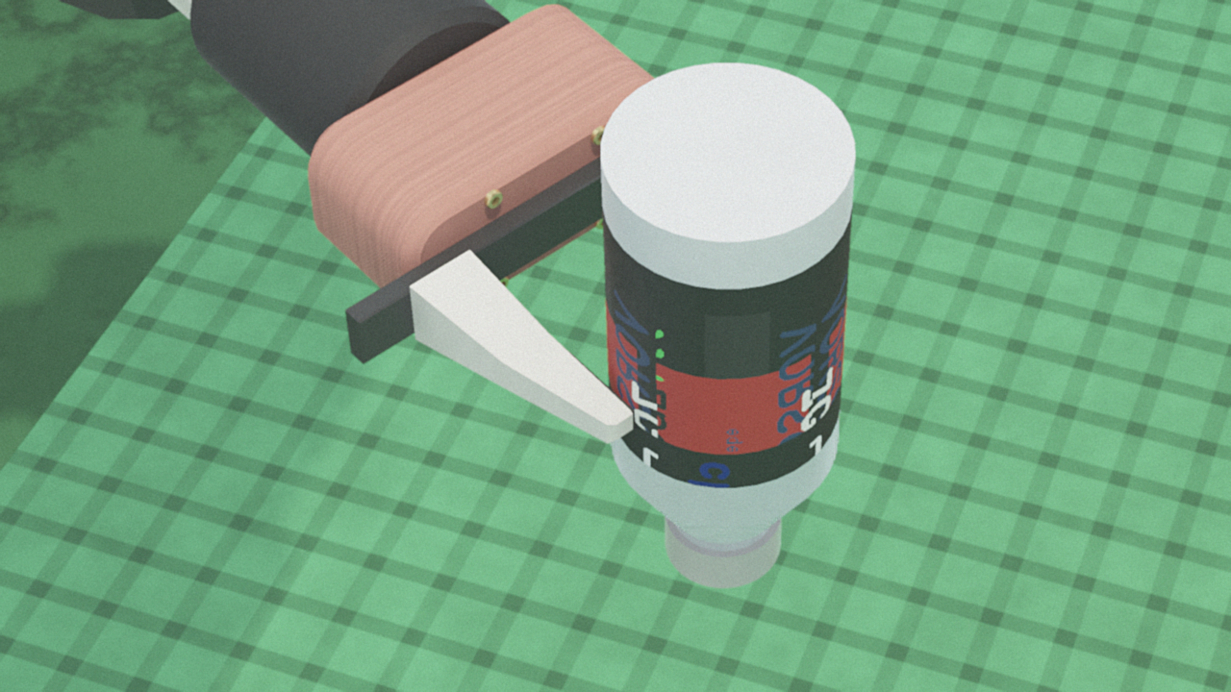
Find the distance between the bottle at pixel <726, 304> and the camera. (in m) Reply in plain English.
Somewhere near 0.62 m.

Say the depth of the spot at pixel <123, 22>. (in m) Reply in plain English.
Close to 1.27 m.

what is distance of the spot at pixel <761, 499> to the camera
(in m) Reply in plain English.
Maybe 0.68 m.

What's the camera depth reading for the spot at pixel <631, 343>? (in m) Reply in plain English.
Somewhere near 0.65 m.

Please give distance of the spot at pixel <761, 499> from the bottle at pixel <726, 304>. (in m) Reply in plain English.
About 0.07 m apart.

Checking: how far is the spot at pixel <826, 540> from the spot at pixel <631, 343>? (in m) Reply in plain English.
I'd say 1.52 m.

